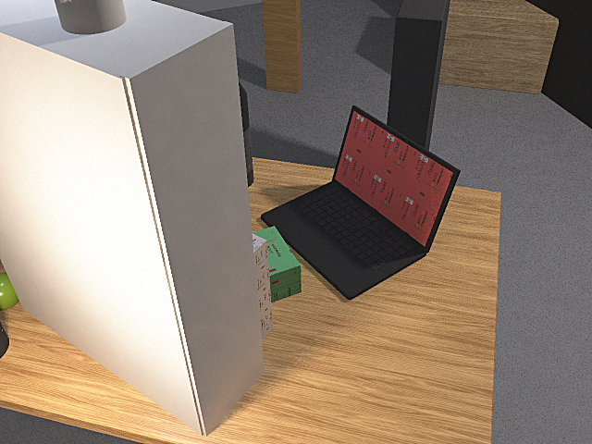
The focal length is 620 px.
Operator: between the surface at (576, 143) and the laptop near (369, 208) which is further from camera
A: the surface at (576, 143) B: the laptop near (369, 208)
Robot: A
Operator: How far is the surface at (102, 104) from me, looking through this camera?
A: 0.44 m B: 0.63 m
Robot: B
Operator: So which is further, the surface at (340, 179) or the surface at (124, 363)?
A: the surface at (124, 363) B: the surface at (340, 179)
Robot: B
